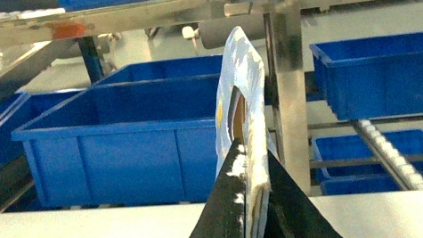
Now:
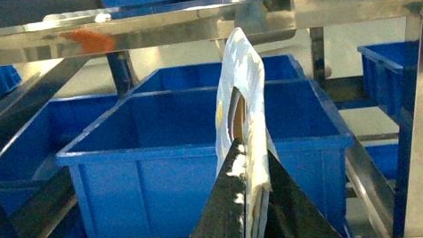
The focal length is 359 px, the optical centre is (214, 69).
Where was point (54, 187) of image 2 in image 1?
[20, 165]
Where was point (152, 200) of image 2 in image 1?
[92, 170]
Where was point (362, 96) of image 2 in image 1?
[314, 90]
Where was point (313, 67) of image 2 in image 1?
[268, 63]
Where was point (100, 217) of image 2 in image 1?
[49, 185]
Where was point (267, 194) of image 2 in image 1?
on the gripper
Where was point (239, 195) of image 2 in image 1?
on the gripper
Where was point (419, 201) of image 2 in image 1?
[293, 166]
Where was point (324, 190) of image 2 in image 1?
hidden
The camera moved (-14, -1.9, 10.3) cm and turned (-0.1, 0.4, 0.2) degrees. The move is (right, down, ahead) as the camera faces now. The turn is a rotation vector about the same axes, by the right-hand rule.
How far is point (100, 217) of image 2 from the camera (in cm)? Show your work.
Match in image 1: (49, 185)
Lens distortion: small
Without the rotation = (49, 185) rotated by (0.1, -0.4, -0.2) degrees = (46, 185)
Disparity in x = 46 − 100 = -54 px
Pixels from centre = 46 − 214 = -168 px
Depth = (focal length × move right − pixels from centre × move ahead) / disparity = (359 × (-14) − (-168) × 10.3) / (-54) = (-5026 − (-1730.4)) / (-54) = -3295.6 / (-54) = 61.0 cm
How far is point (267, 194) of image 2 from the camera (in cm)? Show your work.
Match in image 1: it moves with the camera, so can't triangulate
Depth by eye ≈ 7.5 cm
